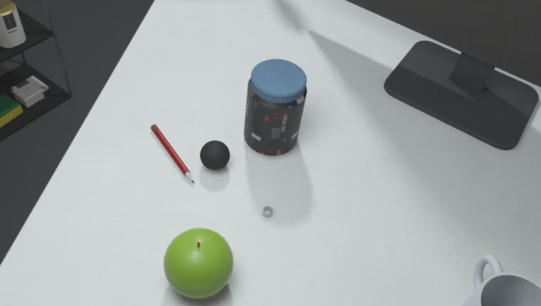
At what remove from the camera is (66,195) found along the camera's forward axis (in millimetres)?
640

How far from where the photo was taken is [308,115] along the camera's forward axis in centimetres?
77.2

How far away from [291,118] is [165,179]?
0.183 metres

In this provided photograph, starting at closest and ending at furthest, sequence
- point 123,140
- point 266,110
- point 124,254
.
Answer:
point 124,254, point 266,110, point 123,140

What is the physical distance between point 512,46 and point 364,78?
221mm

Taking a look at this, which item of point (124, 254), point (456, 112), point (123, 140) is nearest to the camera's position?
point (124, 254)

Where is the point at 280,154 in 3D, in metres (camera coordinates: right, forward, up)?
(0.014, 0.709, -0.002)

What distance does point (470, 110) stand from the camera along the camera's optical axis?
0.799 meters

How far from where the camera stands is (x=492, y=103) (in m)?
0.815

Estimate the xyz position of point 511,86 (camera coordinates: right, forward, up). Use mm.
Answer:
(396, 846, 109)

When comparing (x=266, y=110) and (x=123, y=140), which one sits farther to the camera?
(x=123, y=140)

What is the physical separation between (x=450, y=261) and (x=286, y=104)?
0.280 m

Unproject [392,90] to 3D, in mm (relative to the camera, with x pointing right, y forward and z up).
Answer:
(193, 813, 99)

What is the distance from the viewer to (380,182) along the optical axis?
0.703m

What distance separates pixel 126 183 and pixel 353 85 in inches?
15.27

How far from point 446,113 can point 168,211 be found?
0.445 meters

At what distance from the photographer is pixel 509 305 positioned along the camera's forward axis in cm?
57.6

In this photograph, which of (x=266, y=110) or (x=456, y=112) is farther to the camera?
(x=456, y=112)

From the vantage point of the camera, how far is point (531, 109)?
81.5 centimetres

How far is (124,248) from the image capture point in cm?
60.2

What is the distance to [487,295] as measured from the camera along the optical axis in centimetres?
57.5

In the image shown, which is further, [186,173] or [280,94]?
[186,173]

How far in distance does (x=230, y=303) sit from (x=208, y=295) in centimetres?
3.7
